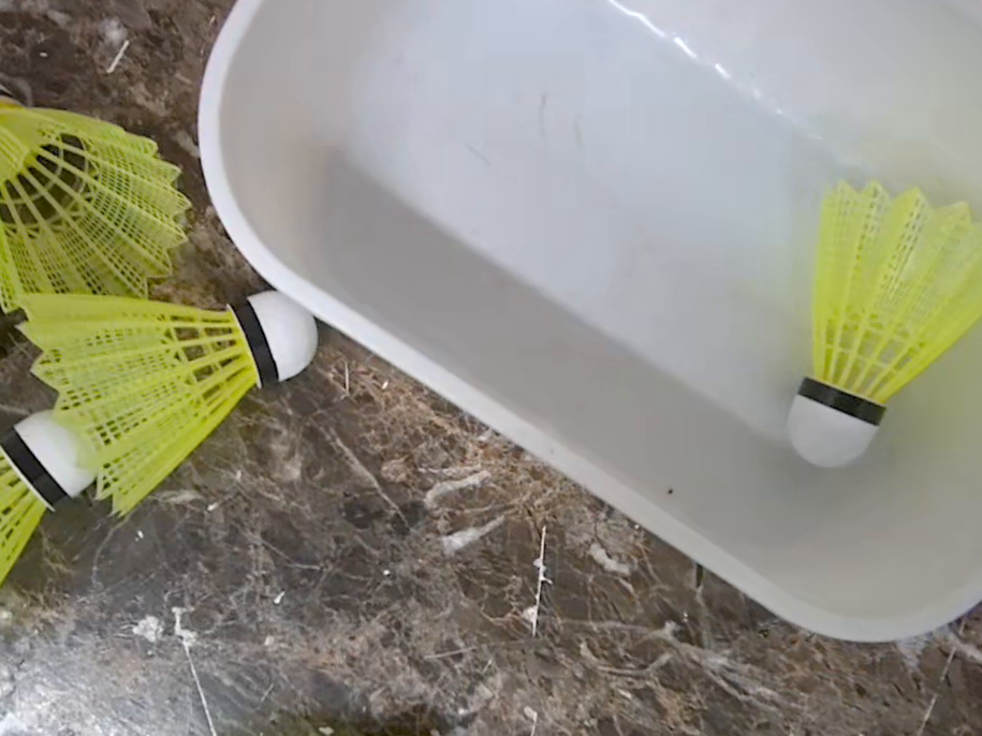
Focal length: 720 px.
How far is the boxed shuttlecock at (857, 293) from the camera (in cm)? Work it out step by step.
Physical size ≈ 4.7 cm
Opposite edges: (816, 255), (933, 363)
Size in the image = √((933 - 816)² + (363 - 255)²) = 159 px
Depth = focal length · physical size / size in the image = 720 · 4.7 / 159 = 21.3 cm
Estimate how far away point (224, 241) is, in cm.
25.0
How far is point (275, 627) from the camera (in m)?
0.25
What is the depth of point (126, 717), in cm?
24.4
